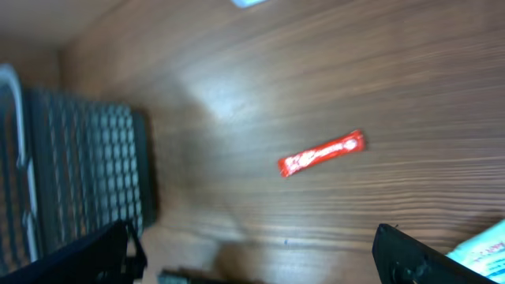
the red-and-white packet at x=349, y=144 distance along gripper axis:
31.8 cm
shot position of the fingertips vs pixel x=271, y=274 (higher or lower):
higher
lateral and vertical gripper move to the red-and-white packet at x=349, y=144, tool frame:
16.5 cm right, 11.3 cm down
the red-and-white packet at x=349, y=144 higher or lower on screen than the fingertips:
higher
